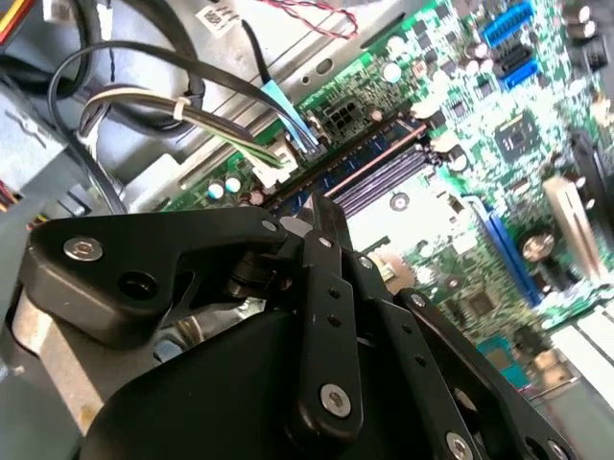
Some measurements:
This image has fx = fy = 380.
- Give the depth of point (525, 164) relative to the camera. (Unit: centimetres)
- It's 21.7 cm away.
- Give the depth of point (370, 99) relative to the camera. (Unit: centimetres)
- It's 19.2 cm away.
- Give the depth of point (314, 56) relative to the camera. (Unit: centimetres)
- It's 19.0 cm away.
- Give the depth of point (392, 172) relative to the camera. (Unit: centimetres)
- It's 20.7 cm away.
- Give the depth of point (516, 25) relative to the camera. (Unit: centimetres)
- It's 17.7 cm away.
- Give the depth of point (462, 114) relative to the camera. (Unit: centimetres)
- It's 19.9 cm away.
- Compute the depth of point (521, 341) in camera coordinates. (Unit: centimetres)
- 27.7 cm.
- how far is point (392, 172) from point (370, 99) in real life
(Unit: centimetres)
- That's roughly 4.0 cm.
